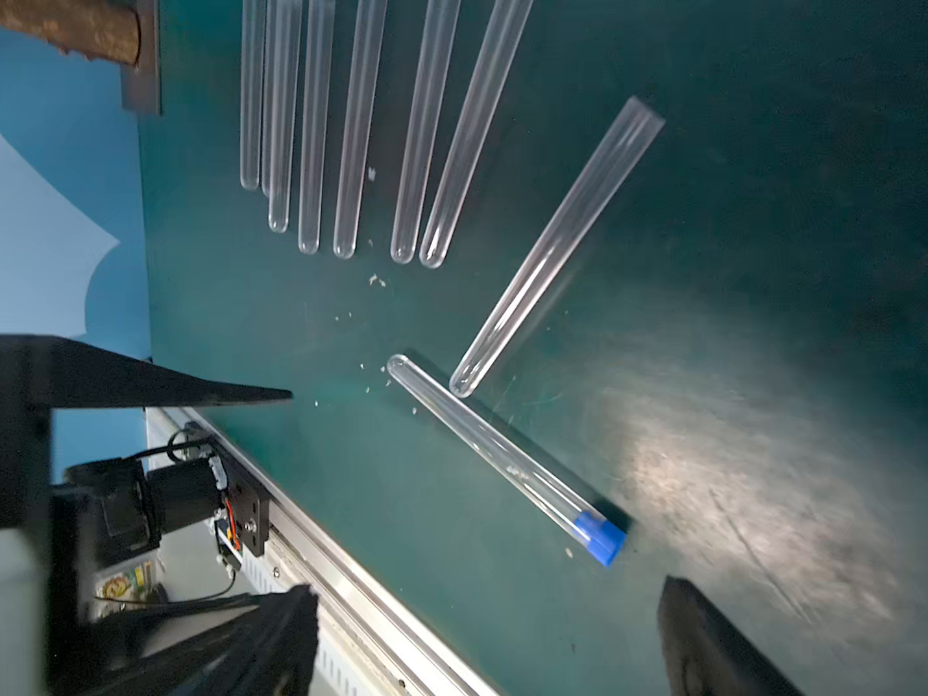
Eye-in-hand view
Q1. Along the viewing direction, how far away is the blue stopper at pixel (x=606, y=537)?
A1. 19.2 centimetres.

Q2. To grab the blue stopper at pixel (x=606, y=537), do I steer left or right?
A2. Right.

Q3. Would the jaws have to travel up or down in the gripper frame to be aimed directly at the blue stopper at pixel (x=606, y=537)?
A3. Down.

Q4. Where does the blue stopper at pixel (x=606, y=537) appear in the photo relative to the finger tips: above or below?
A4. Above.

